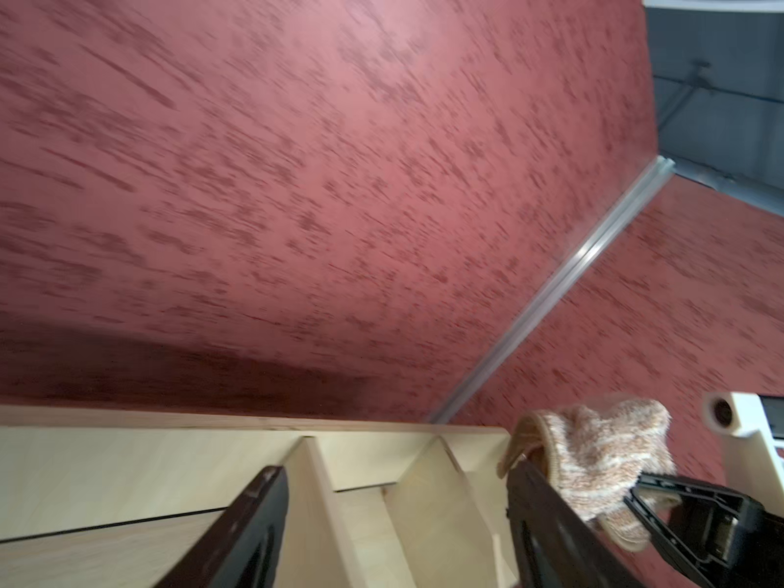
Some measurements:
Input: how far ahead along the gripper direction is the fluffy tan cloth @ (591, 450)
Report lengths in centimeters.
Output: About 9.5 cm along the axis.
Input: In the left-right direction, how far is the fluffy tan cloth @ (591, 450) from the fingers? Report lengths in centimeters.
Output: Something like 13.5 cm right.
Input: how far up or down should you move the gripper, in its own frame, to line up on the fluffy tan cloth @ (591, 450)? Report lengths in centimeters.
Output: You'd move 10.7 cm down.
